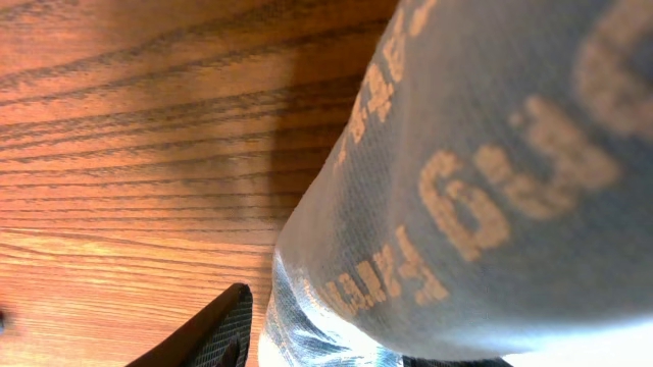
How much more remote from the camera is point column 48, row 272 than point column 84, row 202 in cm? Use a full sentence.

Relative to point column 84, row 202, point column 48, row 272 is further back by 3.5 cm.

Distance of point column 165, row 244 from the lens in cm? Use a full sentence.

As far as I can tell, point column 165, row 244 is 11.7 cm from the camera.

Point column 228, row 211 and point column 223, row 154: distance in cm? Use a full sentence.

The real-world distance between point column 228, row 211 and point column 223, row 154 is approximately 2.2 cm.

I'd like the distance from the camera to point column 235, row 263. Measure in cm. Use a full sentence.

The distance from the camera to point column 235, row 263 comes out to 12.0 cm.

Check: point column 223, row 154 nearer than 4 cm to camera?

no

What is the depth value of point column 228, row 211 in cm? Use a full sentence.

The distance from the camera to point column 228, row 211 comes out to 10.1 cm.

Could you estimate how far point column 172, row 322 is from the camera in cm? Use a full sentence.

Point column 172, row 322 is at a depth of 16.3 cm.

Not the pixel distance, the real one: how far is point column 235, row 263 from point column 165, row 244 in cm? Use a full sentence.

Measured in 3D, the distance from point column 235, row 263 to point column 165, row 244 is 2.5 cm.

